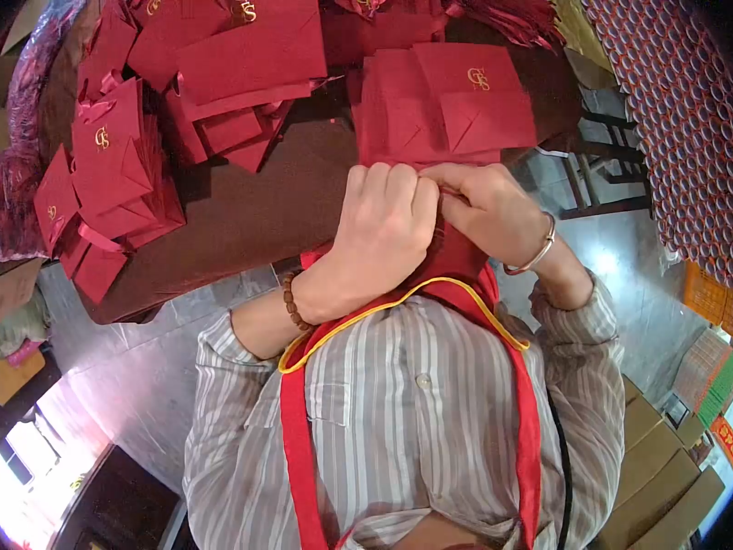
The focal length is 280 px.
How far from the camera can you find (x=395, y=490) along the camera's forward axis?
0.417 feet

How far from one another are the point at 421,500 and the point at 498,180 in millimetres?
208

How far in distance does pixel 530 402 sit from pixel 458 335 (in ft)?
0.246

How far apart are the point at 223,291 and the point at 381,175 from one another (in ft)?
3.018

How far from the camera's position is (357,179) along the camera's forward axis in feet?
0.658

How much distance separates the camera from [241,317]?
25.8 centimetres

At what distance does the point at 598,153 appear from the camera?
67.9 cm

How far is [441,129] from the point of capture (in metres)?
0.260

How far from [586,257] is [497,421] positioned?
1133mm

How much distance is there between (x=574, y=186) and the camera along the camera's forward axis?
2.305ft

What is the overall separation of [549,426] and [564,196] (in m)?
0.988

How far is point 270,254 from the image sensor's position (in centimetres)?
39.9

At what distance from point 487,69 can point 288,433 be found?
417 millimetres

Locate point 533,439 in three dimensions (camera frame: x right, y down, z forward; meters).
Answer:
(0.110, 0.106, 0.136)

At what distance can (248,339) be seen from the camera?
0.253 meters

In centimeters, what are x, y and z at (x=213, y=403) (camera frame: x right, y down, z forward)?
(-13.9, 11.7, 21.0)

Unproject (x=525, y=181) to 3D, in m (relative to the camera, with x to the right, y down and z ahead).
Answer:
(0.548, -0.319, 0.819)

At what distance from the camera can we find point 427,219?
18.7cm
